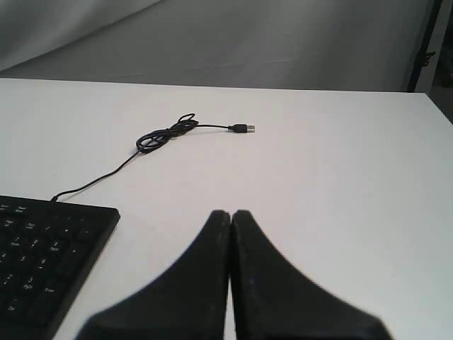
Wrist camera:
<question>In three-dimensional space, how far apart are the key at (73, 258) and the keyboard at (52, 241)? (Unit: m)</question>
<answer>About 0.032 m.</answer>
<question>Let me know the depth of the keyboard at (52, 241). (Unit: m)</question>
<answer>About 0.325 m.</answer>
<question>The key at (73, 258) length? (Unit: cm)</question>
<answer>About 3.2 cm.</answer>
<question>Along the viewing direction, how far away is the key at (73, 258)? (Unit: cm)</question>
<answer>About 30.9 cm.</answer>
